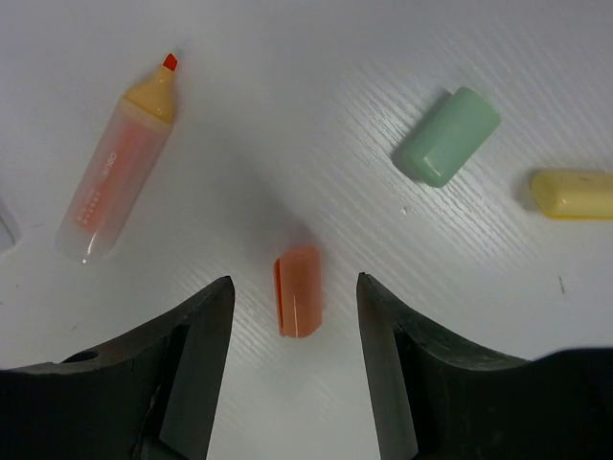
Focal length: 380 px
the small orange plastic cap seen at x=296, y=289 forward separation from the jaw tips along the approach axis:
0.009 meters.
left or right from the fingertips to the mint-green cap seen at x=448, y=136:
Right.
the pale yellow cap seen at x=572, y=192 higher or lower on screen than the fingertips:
Higher.
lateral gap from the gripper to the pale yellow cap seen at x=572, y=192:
0.122 meters right.
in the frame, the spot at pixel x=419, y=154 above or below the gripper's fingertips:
Above.
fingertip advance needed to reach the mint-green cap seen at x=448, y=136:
0.051 meters.
